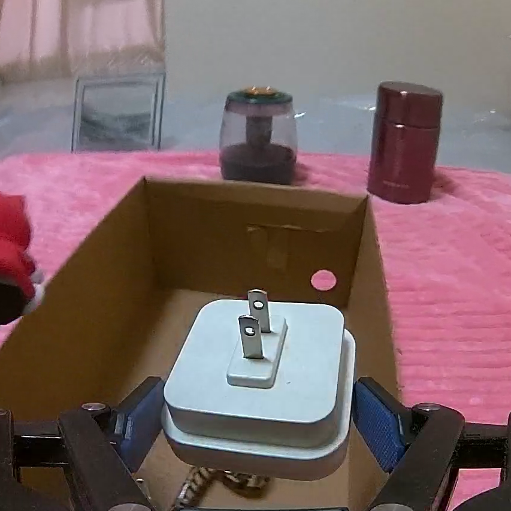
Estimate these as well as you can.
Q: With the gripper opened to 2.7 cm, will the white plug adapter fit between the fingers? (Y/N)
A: N.
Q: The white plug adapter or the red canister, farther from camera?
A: The red canister.
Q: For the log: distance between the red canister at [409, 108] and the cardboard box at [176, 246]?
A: About 43.6 cm.
